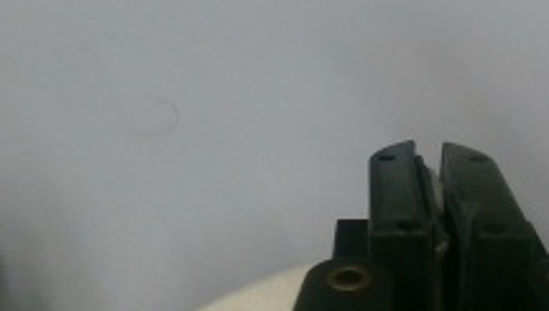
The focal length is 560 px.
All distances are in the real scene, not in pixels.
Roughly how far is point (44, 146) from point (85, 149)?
1.6cm

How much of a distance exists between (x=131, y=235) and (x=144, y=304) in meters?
0.025

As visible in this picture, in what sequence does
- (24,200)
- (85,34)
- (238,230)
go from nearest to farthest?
(238,230) → (24,200) → (85,34)

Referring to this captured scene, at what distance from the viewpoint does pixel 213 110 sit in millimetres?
214

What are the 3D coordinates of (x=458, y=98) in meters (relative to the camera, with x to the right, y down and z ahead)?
(0.068, -0.021, 0.197)

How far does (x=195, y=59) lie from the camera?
228mm

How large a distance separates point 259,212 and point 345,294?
0.121 metres

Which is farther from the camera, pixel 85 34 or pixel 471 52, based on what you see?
pixel 85 34

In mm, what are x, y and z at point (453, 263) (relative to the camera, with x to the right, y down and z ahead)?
(27, 17, 82)

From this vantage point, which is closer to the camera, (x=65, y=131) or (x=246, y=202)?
(x=246, y=202)

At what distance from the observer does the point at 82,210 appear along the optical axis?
20.4 centimetres

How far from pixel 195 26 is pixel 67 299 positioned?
115mm

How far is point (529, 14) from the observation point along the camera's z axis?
0.208 meters

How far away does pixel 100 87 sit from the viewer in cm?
23.0

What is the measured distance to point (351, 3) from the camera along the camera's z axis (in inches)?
8.96

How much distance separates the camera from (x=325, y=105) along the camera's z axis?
206mm

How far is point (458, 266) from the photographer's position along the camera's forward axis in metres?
0.078

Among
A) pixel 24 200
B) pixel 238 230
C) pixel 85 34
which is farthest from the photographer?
pixel 85 34

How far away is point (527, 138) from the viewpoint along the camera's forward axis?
18.3 centimetres

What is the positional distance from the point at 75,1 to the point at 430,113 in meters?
0.161

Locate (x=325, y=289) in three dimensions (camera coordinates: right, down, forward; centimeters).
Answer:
(0.7, 1.7, 7.1)

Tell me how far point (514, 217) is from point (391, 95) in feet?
0.428

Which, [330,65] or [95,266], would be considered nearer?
[95,266]
